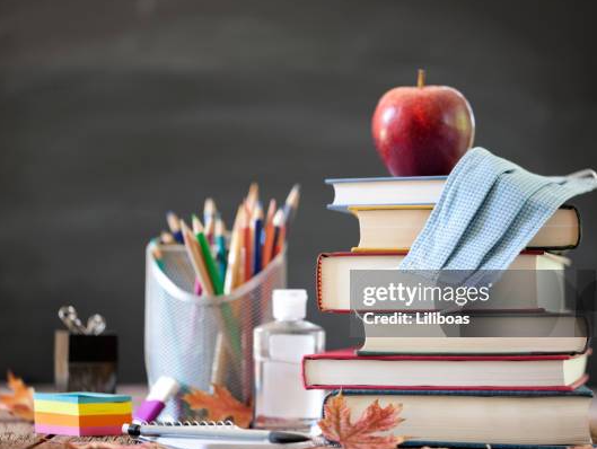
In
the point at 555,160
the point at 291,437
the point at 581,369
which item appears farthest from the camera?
the point at 555,160

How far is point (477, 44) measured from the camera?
5.35 feet

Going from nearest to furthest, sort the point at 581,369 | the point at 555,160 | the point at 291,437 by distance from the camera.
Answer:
the point at 291,437, the point at 581,369, the point at 555,160

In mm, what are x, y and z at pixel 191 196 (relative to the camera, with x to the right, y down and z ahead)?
(-189, -49, 1634)

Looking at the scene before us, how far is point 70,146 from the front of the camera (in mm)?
1650

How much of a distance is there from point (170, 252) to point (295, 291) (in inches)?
9.9

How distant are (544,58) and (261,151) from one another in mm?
522

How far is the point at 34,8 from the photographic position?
167 cm

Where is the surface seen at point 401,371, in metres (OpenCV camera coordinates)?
(0.10, 0.14, 0.87)

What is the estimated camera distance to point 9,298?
164 cm

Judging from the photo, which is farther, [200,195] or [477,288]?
[200,195]

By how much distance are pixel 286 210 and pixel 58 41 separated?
68 cm

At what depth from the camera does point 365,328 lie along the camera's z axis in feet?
2.91

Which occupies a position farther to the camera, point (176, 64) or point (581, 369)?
point (176, 64)

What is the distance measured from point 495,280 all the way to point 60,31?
3.58 feet

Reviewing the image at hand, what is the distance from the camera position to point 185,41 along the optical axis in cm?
166

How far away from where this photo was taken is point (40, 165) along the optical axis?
1.65 m

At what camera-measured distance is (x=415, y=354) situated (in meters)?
0.86

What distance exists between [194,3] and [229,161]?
11.6 inches

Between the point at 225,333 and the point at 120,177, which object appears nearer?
the point at 225,333

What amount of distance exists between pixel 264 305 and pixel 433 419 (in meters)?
0.33

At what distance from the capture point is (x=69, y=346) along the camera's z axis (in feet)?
3.75

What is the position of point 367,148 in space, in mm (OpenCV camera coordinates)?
(120, -133, 1628)
